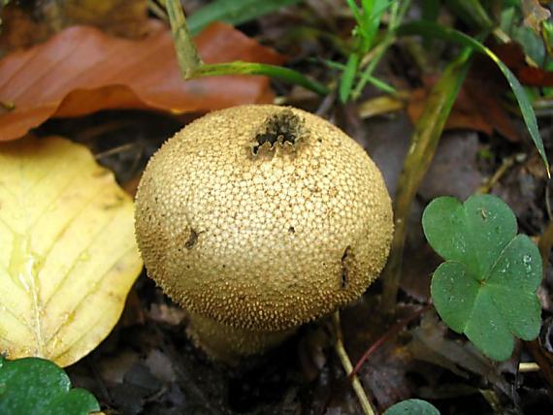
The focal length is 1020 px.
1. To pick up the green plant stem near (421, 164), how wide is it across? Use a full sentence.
From the image, the width of the green plant stem near (421, 164) is estimated at 0.4 cm.
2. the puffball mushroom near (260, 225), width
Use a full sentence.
The breadth of the puffball mushroom near (260, 225) is about 3.7 cm.
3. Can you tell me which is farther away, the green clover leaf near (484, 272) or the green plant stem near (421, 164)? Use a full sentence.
For the green clover leaf near (484, 272) versus the green plant stem near (421, 164), the deeper object is the green plant stem.
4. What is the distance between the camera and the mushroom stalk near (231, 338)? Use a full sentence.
Looking through the camera, the mushroom stalk near (231, 338) is about 16.9 cm away.
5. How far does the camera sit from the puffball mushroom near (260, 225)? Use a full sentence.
The puffball mushroom near (260, 225) lies at roughly 14.4 cm from the camera.
